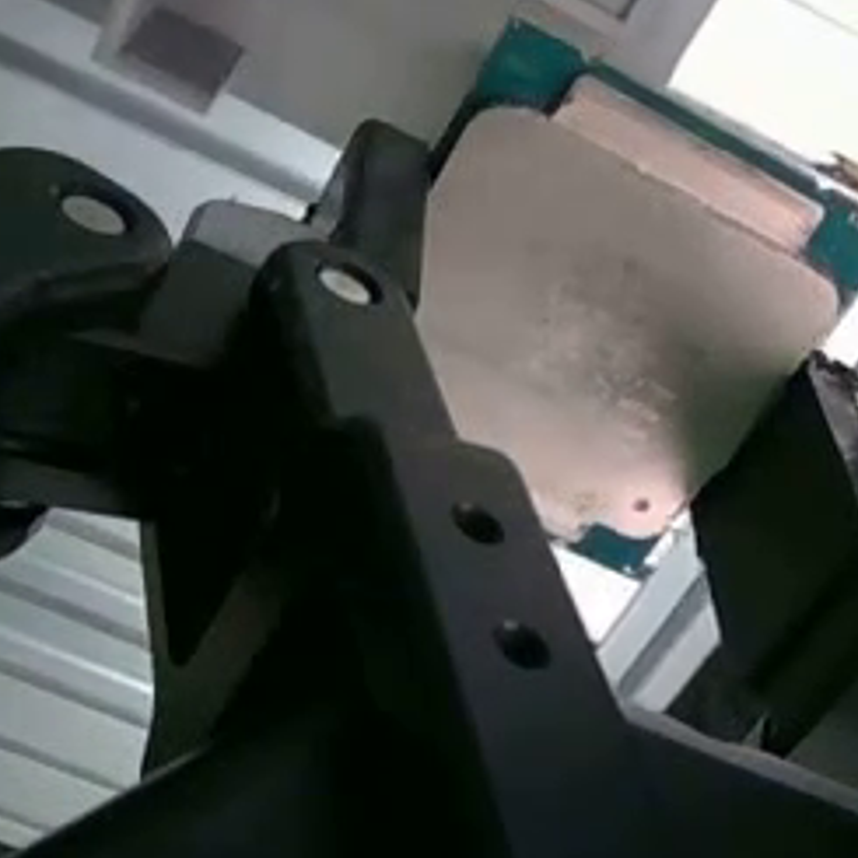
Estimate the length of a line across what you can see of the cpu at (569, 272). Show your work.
True span ≈ 4.4 cm
Endpoints: (436, 165), (755, 422)
Span in the image = √((755 − 436)² + (422 − 165)²) = 410 px
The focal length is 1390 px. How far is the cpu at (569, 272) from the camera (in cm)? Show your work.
Depth = focal length × true span / span in the image = 1390 × 4.4 / 410 = 14.9 cm
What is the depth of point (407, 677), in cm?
7.4
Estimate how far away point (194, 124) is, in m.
0.409
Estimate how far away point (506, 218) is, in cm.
13.7
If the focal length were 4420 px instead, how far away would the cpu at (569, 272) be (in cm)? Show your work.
Depth = focal length × true span / span in the image = 4420 × 4.4 / 410 = 47.4 cm
